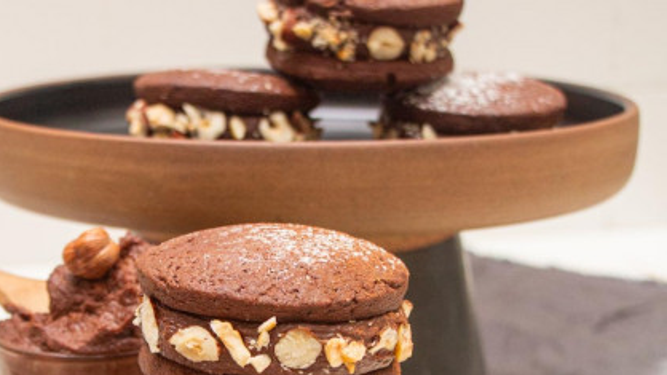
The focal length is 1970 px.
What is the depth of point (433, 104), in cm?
61.1
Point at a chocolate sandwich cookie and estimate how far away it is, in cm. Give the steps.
Position in the image: (273, 319)
Opposite edges: (139, 310), (407, 329)
Size in the image = sqrt((407 - 139)**2 + (329 - 310)**2) = 269 px
Physical size ~ 6.5 cm
Distance = focal length * physical size / size in the image = 1970 * 6.5 / 269 = 47.6 cm
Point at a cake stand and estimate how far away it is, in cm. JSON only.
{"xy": [323, 190], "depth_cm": 56.5}
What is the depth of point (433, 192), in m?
0.573
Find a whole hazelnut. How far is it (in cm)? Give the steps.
Position in the image: (91, 254)
Opposite edges: (66, 267), (114, 241)
Size in the image = sqrt((114 - 66)**2 + (267 - 241)**2) = 55 px
Physical size ~ 1.5 cm
Distance = focal length * physical size / size in the image = 1970 * 1.5 / 55 = 53.7 cm
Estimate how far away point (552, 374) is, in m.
0.780
